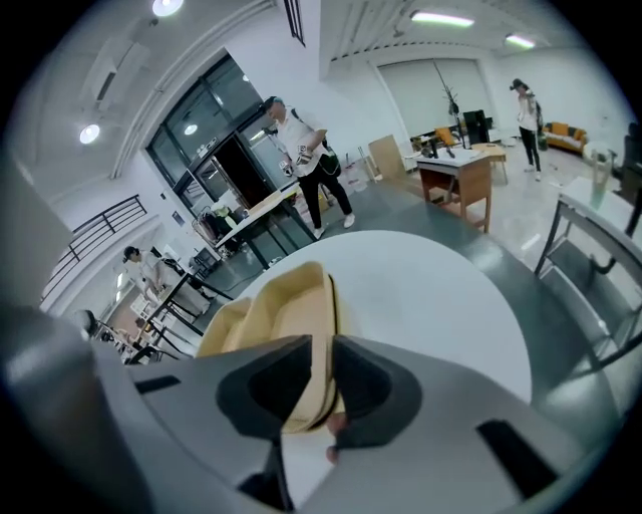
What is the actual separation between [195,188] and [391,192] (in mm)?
4669

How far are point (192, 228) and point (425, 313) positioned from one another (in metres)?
5.09

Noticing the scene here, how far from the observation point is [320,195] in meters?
2.68

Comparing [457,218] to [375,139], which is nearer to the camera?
[457,218]

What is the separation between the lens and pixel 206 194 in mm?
3219

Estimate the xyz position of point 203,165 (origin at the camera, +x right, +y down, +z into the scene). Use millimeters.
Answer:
(-2973, -2361, 2814)

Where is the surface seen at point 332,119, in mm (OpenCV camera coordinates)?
(193, -2774, 2364)

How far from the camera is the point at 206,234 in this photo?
10.913ft

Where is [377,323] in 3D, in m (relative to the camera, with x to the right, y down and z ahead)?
(0.065, 0.076, 0.167)

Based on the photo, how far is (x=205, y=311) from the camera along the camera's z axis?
2193mm

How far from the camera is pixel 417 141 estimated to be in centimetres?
248.4

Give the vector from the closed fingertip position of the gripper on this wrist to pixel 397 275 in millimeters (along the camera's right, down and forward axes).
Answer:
(112, -31, 93)

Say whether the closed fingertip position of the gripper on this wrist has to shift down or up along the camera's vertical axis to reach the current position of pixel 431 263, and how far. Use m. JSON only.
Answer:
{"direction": "up", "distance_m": 0.048}

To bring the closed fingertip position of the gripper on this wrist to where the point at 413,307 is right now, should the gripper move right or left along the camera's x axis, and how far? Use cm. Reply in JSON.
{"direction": "right", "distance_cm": 11.2}

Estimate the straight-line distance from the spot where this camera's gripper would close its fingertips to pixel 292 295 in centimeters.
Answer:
9.8

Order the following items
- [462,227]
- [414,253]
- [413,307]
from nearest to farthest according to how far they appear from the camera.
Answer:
[413,307] < [414,253] < [462,227]

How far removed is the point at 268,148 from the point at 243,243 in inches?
102.30

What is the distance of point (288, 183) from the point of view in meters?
3.34

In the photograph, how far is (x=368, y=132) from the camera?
8.200ft

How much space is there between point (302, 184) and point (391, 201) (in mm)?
1152

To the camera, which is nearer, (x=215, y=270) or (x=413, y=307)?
(x=413, y=307)

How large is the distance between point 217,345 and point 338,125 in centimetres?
362.7

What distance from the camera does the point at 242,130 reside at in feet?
8.36

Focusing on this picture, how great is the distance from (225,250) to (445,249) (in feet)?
15.08

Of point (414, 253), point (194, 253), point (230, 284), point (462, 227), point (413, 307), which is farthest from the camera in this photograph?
point (194, 253)

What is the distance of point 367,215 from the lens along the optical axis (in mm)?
1829

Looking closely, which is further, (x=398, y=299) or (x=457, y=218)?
(x=457, y=218)
